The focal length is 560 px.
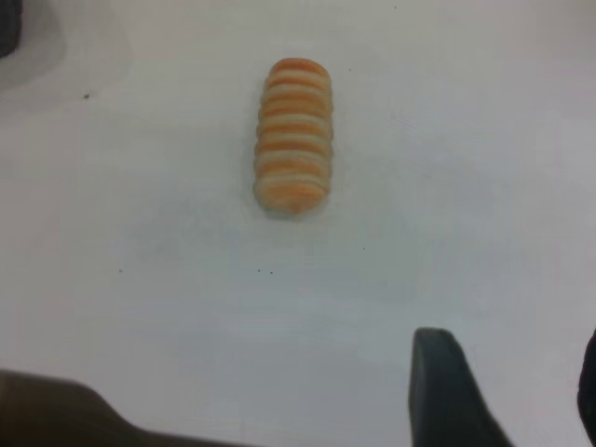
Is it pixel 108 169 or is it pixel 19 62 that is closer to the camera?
pixel 108 169

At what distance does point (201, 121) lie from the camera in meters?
0.501

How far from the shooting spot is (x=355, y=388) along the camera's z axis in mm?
408

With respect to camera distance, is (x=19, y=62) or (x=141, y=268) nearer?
(x=141, y=268)

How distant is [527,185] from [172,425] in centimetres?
34.8

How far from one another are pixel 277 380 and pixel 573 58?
428mm

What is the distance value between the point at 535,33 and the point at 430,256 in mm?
282

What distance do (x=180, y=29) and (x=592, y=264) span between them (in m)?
0.423

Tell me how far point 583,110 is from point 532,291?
199 mm

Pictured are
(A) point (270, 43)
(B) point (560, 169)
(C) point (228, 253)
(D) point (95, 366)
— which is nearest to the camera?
(D) point (95, 366)

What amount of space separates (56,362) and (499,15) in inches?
20.53

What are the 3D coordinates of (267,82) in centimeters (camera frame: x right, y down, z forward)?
(-2.2, -12.5, 48.7)

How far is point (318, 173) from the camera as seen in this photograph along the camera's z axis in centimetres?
44.2

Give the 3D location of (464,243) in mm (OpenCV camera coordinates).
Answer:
(140, 12, 465)

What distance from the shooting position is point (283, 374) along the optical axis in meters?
0.409

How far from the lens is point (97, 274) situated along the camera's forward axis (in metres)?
0.433

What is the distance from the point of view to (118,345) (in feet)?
1.347

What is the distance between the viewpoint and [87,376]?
400 millimetres

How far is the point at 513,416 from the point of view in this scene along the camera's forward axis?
1.338ft

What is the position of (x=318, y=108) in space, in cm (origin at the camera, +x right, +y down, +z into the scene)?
(2.1, -9.9, 46.7)

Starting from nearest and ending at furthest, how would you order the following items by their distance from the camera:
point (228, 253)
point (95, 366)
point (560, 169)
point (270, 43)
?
point (95, 366) < point (228, 253) < point (560, 169) < point (270, 43)

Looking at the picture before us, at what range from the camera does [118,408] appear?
39.2cm

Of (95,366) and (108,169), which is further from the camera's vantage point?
(108,169)
